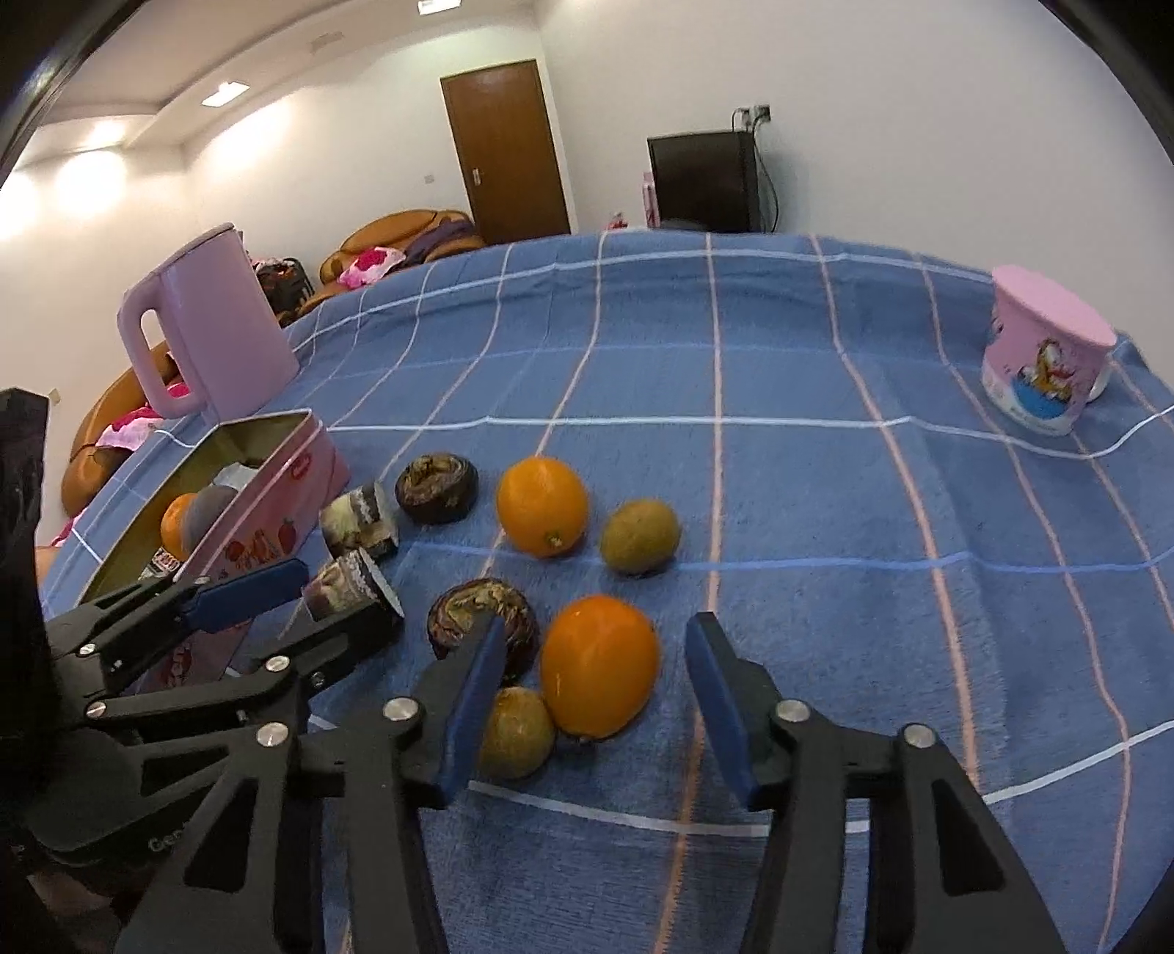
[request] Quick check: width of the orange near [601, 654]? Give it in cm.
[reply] 3.2
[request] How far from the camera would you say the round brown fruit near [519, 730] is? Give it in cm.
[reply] 10.9
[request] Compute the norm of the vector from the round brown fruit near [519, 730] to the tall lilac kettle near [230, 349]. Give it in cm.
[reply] 48.9
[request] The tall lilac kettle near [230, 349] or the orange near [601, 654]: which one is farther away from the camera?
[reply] tall lilac kettle
